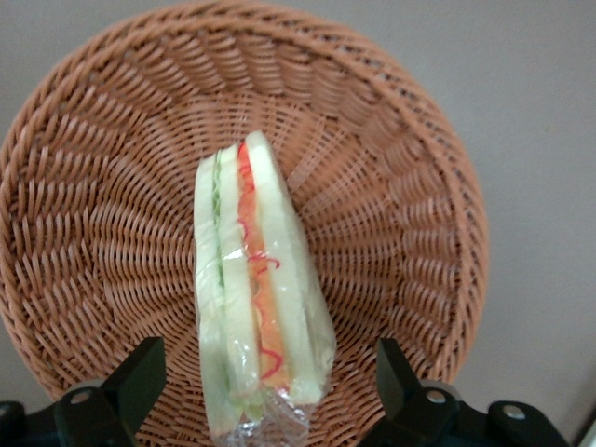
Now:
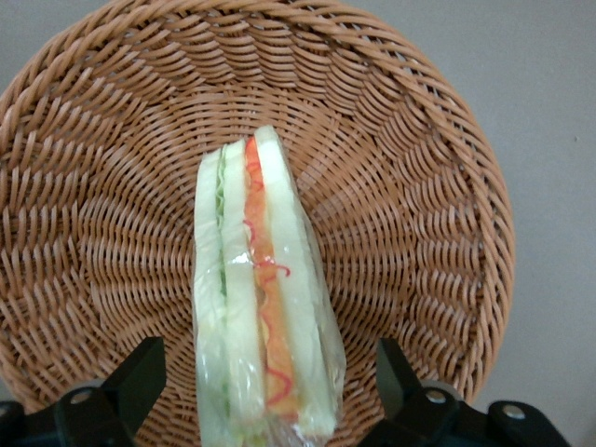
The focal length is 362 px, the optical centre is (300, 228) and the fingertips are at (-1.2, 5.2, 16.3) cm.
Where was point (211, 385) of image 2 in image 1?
[213, 364]
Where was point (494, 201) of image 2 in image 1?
[467, 193]
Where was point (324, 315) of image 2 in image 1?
[312, 300]
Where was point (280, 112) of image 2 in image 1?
[269, 116]
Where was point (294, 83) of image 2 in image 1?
[281, 90]
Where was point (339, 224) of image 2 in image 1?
[328, 219]
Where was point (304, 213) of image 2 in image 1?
[292, 211]
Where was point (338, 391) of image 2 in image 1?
[327, 368]
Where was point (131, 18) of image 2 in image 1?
[128, 41]
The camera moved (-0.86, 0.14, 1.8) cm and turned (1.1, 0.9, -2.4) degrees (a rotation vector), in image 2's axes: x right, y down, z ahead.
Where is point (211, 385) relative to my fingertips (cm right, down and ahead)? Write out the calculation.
Same point in image 1: (213, 364)
Lens distortion: small
With the camera's turn undone = (213, 364) rotated by (-1.1, -0.9, 2.4) degrees = (200, 369)
Disparity in y = 369 − 385 = -16 px
Pixels from centre = 369 − 228 = 141 px
Depth = (focal length × move down − pixels from centre × move ahead) / disparity = (362 × 0.14 − 141 × 1.8) / (-16) = (50.68 − 253.8) / (-16) = -203.12 / (-16) = 12.7 cm
Right of the camera = (x − centre x) × depth / focal length = (211 − 300) × 12.7 / 362 = -3.1 cm
Down from the camera = (y − centre y) × depth / focal length = (385 − 228) × 12.7 / 362 = 5.5 cm
From the fingertips = (right, down, depth) − fingertips = (-3.1, 5.5, 12.7) − (-1.2, 5.2, 16.3) = (-1.9, 0.3, -3.6) cm
Between the fingers? maybe
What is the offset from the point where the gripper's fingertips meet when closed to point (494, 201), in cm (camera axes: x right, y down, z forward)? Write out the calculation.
Same point in image 1: (467, 193)
Lens distortion: small
With the camera's turn undone = (467, 193) rotated by (-1.1, -0.9, 2.4) degrees = (461, 207)
Disparity in x = 461 − 494 = -33 px
Pixels from centre = 461 − 300 = 161 px
Depth = (focal length × move right − pixels from centre × move ahead) / disparity = (362 × (-0.86) − 161 × 1.8) / (-33) = (-311.32 − 289.8) / (-33) = -601.12 / (-33) = 18.2 cm
Right of the camera = (x − centre x) × depth / focal length = (494 − 300) × 18.2 / 362 = 9.8 cm
Down from the camera = (y − centre y) × depth / focal length = (201 − 228) × 18.2 / 362 = -1.4 cm
From the fingertips = (right, down, depth) − fingertips = (9.8, -1.4, 18.2) − (-1.2, 5.2, 16.3) = (11.0, -6.6, 1.9) cm
Between the fingers? no
